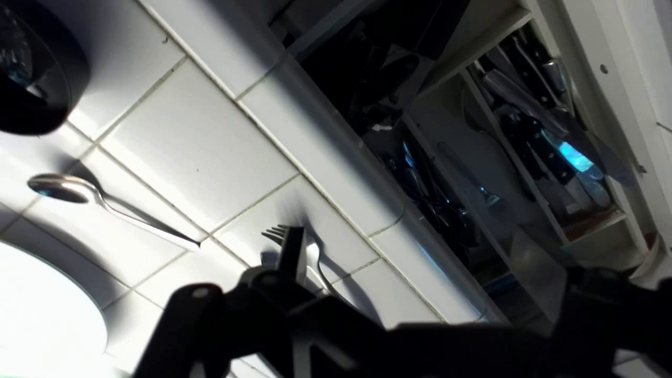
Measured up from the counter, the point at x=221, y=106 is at 0.0 cm.
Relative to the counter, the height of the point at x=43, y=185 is 2.3 cm.
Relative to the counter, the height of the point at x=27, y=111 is 2.5 cm.
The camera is 25.5 cm above the counter.
